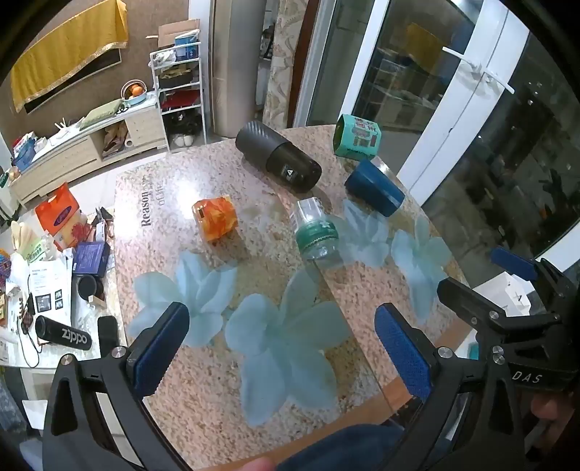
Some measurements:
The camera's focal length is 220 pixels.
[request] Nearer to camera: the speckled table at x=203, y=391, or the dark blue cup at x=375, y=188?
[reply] speckled table
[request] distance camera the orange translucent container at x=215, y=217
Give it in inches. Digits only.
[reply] 12.2
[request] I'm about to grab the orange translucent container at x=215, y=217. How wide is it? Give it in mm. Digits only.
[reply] 60
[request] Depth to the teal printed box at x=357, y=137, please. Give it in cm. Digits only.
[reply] 44.3
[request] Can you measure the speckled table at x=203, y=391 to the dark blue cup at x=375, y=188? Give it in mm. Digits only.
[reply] 453
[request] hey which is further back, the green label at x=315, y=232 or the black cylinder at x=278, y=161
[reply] black cylinder
